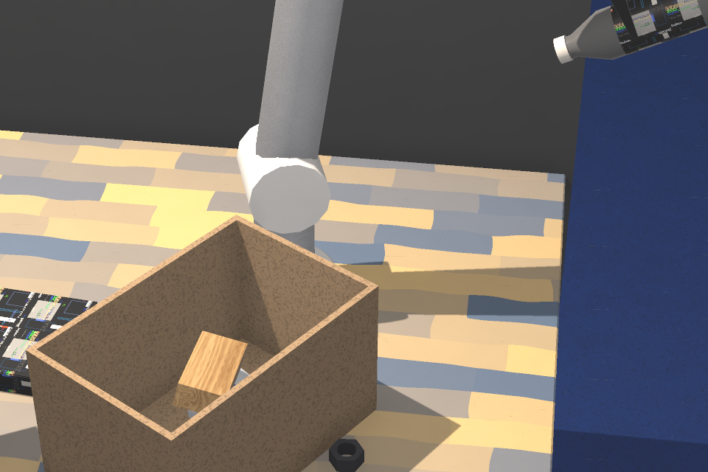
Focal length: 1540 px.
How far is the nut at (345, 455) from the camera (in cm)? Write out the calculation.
Real size ≈ 3.6 cm
Edge pixels: (329, 455), (363, 455)
Size in the image = 363 - 329 = 34 px
Distance from the camera = focal length × real size / size in the image = 1540 × 3.6 / 34 = 163.1 cm
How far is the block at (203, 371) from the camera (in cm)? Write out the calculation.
Real size ≈ 5.2 cm
Edge pixels: (186, 365), (234, 383)
Size in the image = √((234 - 186)² + (383 - 365)²) = 51 px
Distance from the camera = focal length × real size / size in the image = 1540 × 5.2 / 51 = 157.0 cm
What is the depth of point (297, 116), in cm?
167.1
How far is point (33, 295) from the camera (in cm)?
180.1
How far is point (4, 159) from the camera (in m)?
2.09
